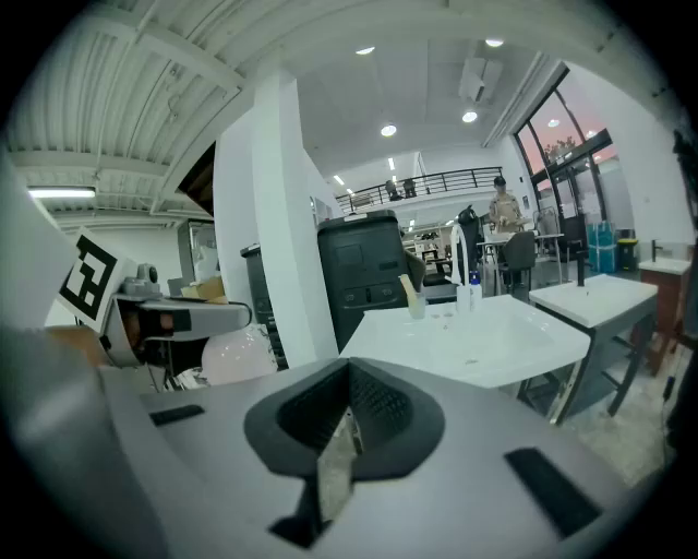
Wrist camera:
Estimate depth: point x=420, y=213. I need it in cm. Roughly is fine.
It's about 520 centimeters away.
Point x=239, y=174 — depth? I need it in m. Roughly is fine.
1.18 meters or so.
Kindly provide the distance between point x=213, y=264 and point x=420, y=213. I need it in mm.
Estimated: 5775 millimeters.
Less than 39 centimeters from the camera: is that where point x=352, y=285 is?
nope
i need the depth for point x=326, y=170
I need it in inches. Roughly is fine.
202 inches.
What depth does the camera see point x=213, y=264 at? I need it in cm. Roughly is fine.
It's 174 centimeters away.
